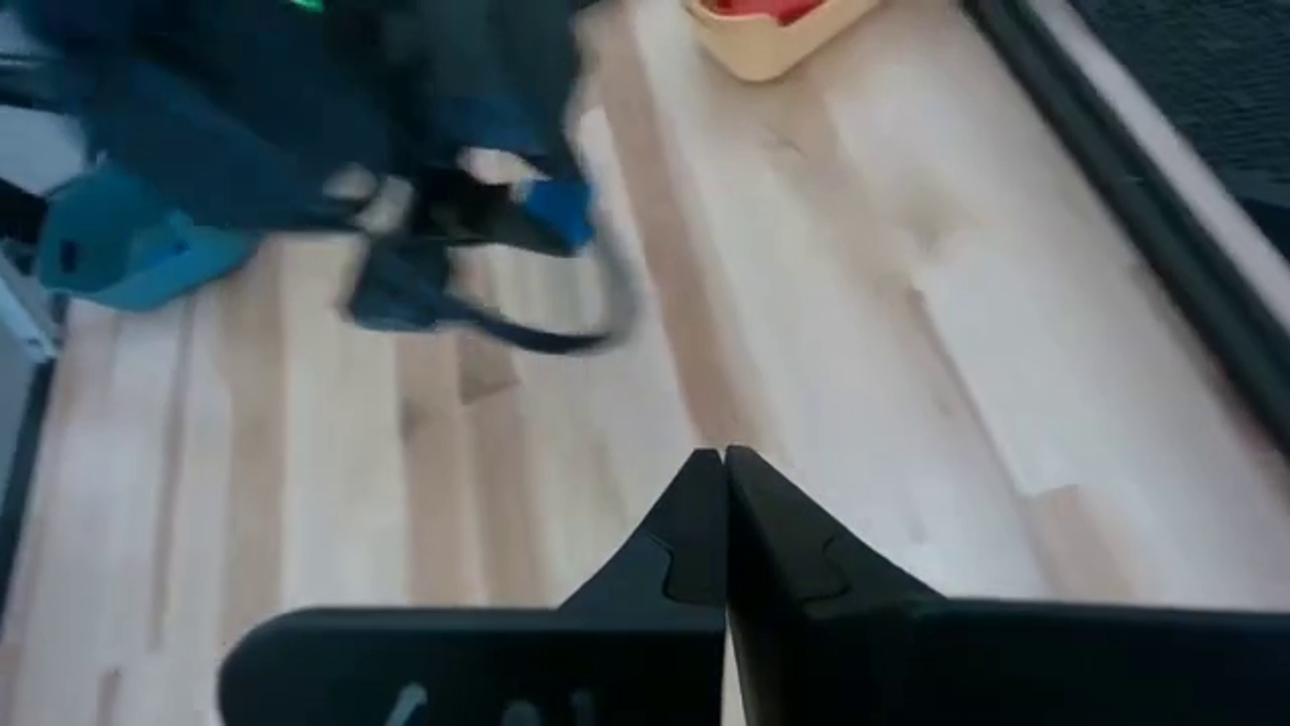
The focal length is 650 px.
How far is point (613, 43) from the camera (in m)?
0.472
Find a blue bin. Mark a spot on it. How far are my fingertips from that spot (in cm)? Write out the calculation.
Where the fingertips would meet: at (718, 480), depth ≈ 10.9 cm
Blue bin: at (127, 253), depth ≈ 54.4 cm
Ahead = object depth - fingertip depth = 54.4 - 10.9 = 43.5 cm
Right of the fingertips ≈ -45.6 cm
Down from the fingertips ≈ -11.7 cm
Total distance = sqrt(ahead^2 + right^2 + down^2) = sqrt(43.5^2 + (-45.6)^2 + (-11.7)^2) = 64.1 cm
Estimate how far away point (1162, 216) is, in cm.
29.4
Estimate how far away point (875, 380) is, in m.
0.320
